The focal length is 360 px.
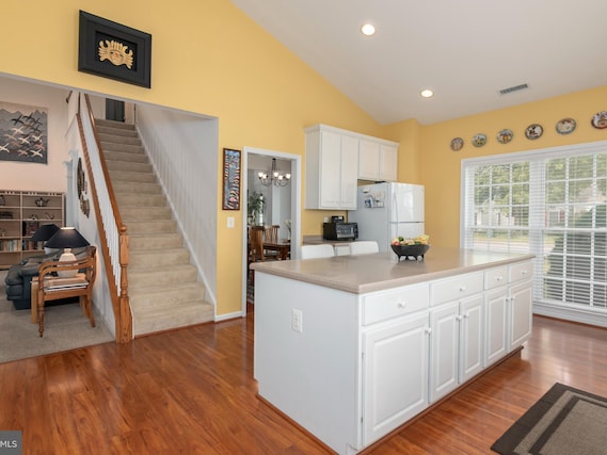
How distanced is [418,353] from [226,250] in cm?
273

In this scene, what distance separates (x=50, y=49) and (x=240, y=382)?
314 centimetres

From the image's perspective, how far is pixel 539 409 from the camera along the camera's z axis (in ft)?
7.93

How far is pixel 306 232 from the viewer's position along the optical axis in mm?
5252

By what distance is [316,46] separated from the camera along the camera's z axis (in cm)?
463

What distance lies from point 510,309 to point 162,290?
3.58m

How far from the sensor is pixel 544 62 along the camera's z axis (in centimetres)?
409

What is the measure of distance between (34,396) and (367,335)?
2305 mm

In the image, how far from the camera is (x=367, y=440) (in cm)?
182

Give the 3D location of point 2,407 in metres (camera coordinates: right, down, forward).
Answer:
(-1.92, 1.15, 2.21)

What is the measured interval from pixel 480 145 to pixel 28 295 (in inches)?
251

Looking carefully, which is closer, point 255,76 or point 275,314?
point 275,314

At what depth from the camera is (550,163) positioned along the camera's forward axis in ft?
15.5

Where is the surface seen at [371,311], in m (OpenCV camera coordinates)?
(0.34, 0.42, 1.81)

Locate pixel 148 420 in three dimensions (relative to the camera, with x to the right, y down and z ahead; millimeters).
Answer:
(-945, 1179, 2148)

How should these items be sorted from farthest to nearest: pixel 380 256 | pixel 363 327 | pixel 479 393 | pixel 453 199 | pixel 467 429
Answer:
pixel 453 199 > pixel 380 256 > pixel 479 393 > pixel 467 429 > pixel 363 327

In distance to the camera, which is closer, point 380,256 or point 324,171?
point 380,256

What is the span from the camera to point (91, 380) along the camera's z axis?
2.62m

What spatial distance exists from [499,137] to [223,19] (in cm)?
395

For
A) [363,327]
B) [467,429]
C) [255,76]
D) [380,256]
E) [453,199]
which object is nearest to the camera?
[363,327]

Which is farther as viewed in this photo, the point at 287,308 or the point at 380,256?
the point at 380,256

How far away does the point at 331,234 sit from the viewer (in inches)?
206

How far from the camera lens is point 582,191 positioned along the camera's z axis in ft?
14.8
